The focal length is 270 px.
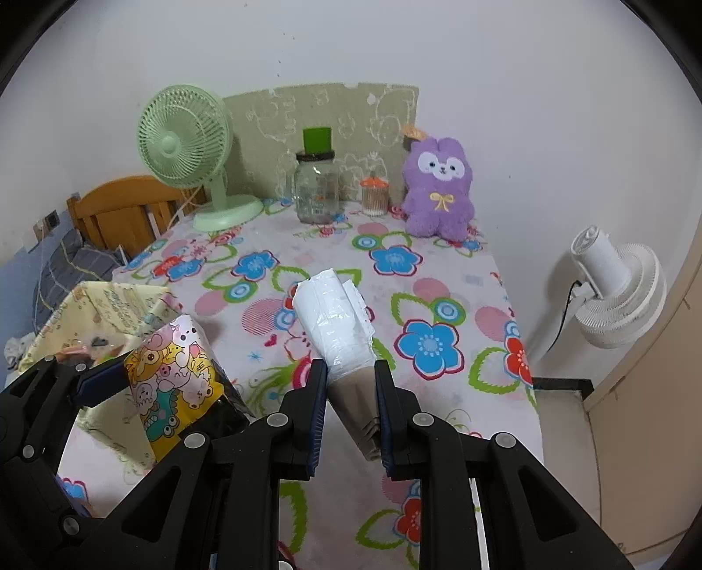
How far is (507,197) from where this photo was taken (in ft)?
1.684

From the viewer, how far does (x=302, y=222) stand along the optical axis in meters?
0.514

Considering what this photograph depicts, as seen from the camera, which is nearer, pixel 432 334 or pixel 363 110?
pixel 432 334

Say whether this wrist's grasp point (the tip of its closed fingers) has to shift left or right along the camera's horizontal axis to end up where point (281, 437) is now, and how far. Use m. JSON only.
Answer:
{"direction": "left", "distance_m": 0.021}

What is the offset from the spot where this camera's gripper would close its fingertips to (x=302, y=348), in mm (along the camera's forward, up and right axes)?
(156, -15, -51)

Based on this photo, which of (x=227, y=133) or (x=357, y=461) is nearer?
(x=357, y=461)

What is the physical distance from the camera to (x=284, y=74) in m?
0.424

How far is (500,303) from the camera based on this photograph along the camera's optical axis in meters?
0.341

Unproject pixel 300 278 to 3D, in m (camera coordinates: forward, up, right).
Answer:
(0.379, 0.032, -0.068)

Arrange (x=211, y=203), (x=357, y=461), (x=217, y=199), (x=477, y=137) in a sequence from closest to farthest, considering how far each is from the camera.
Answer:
1. (x=357, y=461)
2. (x=477, y=137)
3. (x=217, y=199)
4. (x=211, y=203)

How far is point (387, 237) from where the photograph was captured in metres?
0.467

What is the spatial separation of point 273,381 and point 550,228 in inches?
27.39

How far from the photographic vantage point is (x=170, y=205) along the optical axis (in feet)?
2.193

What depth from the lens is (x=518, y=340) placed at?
0.290m

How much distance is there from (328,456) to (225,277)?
301 millimetres

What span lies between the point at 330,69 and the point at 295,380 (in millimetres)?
583

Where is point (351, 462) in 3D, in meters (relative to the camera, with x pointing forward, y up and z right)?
(0.194, -0.134, 0.002)

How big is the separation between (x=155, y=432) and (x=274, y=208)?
56.7 centimetres

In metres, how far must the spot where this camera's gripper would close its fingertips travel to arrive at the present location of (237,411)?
0.057

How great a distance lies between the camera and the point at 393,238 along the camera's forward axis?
46.7cm

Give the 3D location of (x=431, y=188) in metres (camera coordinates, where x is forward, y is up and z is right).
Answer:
(0.436, 0.200, 0.146)

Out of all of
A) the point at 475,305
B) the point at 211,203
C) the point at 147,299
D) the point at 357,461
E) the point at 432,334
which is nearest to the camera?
the point at 357,461

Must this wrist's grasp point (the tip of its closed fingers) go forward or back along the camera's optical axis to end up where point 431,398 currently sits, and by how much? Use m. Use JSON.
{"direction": "forward", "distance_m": 0.109}

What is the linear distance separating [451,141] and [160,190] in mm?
795

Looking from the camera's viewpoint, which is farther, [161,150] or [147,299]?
[161,150]

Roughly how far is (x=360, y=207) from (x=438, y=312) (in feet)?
1.125

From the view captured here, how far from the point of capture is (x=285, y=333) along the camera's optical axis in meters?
0.302
